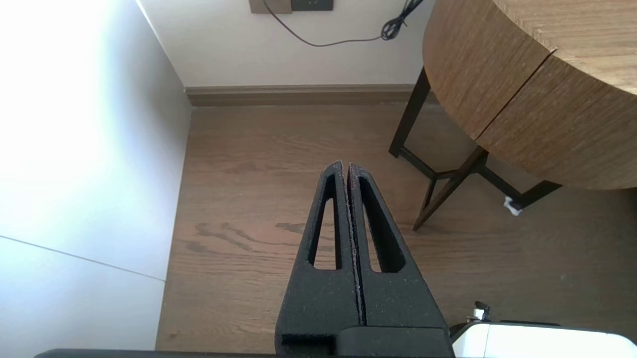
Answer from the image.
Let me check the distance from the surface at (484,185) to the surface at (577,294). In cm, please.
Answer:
Roughly 33.5 cm
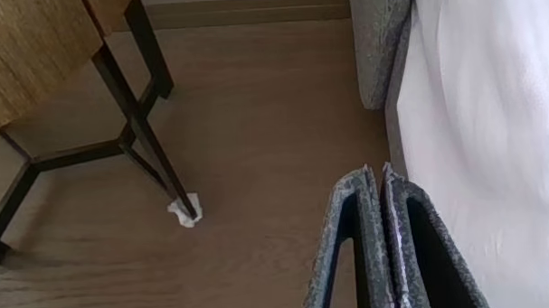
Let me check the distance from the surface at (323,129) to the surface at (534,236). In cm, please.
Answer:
Roughly 67.9 cm
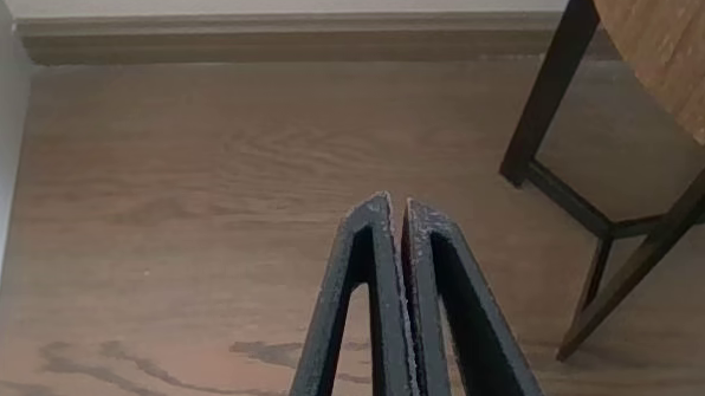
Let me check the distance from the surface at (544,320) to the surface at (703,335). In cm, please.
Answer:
Roughly 17.8 cm
